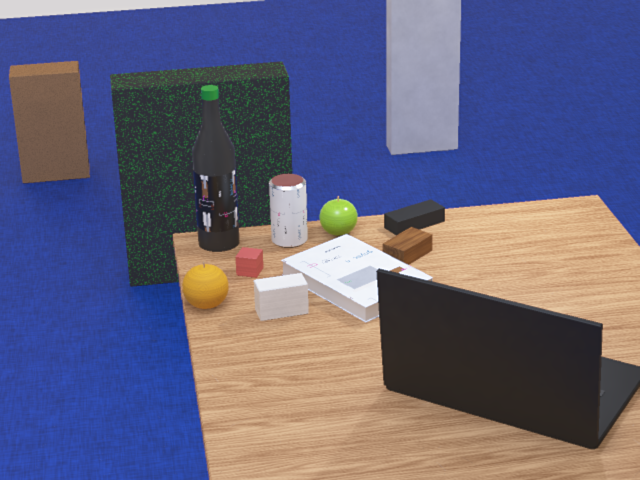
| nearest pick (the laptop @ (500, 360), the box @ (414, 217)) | The laptop. |
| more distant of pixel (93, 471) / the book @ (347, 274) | Pixel (93, 471). |
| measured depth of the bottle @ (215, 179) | 246 cm. |
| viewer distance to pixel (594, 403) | 191 cm. |
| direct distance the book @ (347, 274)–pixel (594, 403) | 59 cm. |
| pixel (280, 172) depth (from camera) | 421 cm. |
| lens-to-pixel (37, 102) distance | 488 cm. |
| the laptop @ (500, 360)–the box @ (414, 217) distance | 65 cm. |
